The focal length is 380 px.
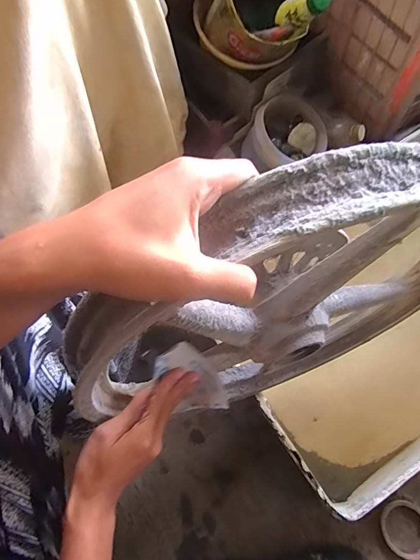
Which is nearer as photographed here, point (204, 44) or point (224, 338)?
point (224, 338)

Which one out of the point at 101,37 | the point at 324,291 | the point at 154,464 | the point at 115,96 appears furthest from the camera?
the point at 154,464

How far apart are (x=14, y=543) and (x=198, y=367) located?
253mm

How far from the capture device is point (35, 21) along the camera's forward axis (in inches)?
16.83

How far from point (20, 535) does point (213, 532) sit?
38.4cm

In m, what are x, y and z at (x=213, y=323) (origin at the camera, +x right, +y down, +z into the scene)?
(0.004, 0.038, 0.325)

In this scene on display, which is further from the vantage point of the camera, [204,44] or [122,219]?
[204,44]

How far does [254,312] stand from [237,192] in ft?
0.579

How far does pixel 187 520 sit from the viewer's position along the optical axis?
658 mm

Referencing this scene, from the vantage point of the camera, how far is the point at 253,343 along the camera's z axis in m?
0.391

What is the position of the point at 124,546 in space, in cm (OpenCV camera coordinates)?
(-14.7, 46.1, 63.7)

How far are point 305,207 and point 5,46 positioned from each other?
0.373m

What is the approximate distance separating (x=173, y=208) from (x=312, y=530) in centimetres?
65.8

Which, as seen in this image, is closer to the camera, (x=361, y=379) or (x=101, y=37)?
(x=101, y=37)

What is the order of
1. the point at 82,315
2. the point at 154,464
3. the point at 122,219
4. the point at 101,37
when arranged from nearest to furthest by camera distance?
the point at 122,219 < the point at 82,315 < the point at 101,37 < the point at 154,464

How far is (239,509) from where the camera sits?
0.660m

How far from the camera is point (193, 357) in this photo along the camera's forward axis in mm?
429

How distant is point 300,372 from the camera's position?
611mm

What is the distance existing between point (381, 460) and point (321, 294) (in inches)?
18.08

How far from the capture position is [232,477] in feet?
2.243

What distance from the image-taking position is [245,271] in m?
0.212

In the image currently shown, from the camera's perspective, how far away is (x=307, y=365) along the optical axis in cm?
61.0

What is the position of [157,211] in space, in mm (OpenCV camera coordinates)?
(-27, -36, 208)
